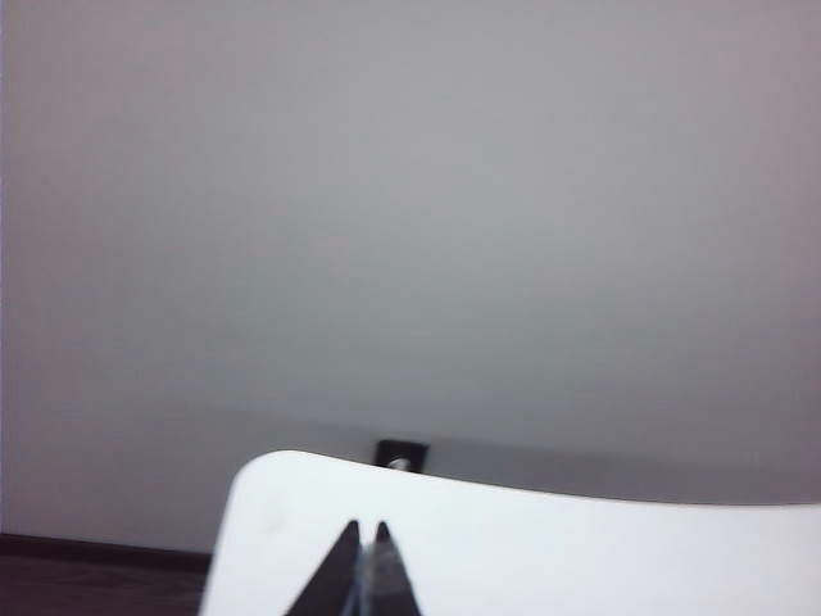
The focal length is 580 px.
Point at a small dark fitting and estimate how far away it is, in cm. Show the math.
Location: (400, 453)
Opposite edges: (374, 450), (425, 459)
Span in pixels = √((425 − 374)² + (459 − 450)²) = 52 px
Physical span ≈ 9.3 cm
Distance = focal length × physical span ÷ span in pixels = 580 × 9.3 ÷ 52 = 103.7 cm
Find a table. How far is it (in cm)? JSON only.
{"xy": [576, 552], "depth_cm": 53.2}
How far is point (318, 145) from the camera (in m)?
0.755
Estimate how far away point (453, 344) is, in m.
0.925
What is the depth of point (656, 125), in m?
0.742
